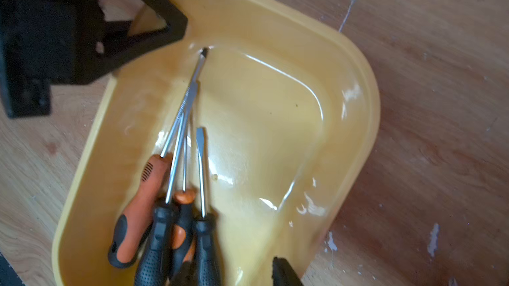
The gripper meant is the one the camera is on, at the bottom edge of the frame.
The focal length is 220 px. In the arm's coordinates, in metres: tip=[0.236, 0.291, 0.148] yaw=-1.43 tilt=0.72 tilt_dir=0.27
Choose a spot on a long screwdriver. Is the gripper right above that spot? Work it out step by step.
Long screwdriver: pixel (208, 268)
Spot straight below the gripper: (249, 240)
Gap right in the picture ~ -0.034 m
Gap up in the picture ~ -0.020 m
Picture right, in the arm's axes = (cos(yaw), sin(yaw)) = (cos(-1.43), sin(-1.43)) = (0.140, -0.990)
Picture up, in the arm's axes = (-sin(yaw), cos(yaw)) = (0.990, 0.140)
Move = gap right * picture right + gap up * picture up = -0.034 * (0.140, -0.990) + (-0.020) * (0.990, 0.140) = (-0.025, 0.031) m
New position = tip + move = (0.236, 0.291) + (-0.025, 0.031) = (0.211, 0.322) m
Length of the move = sqrt((-0.025)**2 + 0.031**2) = 0.040 m
Lined up (within 0.02 m)? 0.040 >= 0.02, so no
